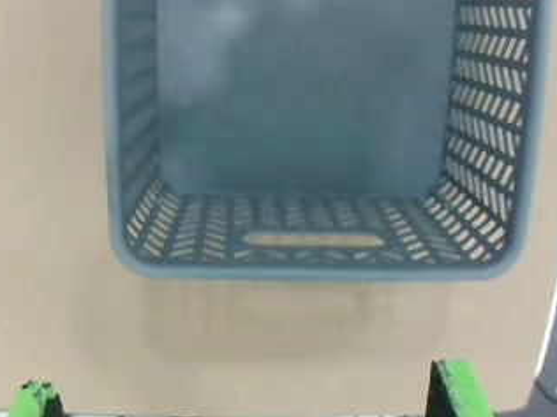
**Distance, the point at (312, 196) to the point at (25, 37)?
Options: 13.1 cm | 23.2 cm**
23.2 cm

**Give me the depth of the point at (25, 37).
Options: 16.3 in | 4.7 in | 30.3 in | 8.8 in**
16.3 in

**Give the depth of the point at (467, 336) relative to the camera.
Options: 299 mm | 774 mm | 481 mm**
481 mm

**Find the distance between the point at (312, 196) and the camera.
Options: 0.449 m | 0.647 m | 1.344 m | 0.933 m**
0.449 m

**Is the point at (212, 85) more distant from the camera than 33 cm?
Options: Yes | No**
Yes

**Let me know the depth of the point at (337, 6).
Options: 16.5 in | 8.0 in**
16.5 in

